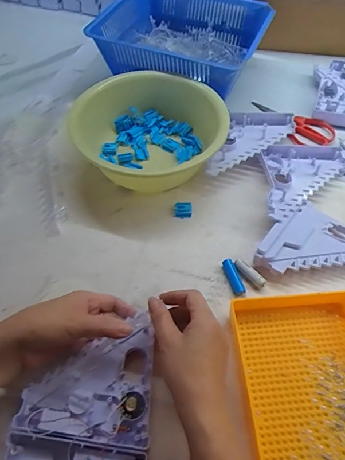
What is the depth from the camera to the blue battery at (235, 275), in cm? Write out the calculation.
Edges: (225, 259), (241, 295)
True span across the line of sight ~ 5.3 cm
Span in pixels = sqrt((241 - 225)**2 + (295 - 259)**2) = 39 px
Focal length ~ 360 px
Depth = focal length * true span / span in pixels = 360 * 5.3 / 39 = 48.9 cm
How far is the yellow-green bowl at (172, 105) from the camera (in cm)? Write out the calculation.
Edges: (66, 125), (229, 125)
True span across the line of sight ~ 26.3 cm
Span in pixels = 229 - 66 = 163 px
Depth = focal length * true span / span in pixels = 360 * 26.3 / 163 = 58.1 cm
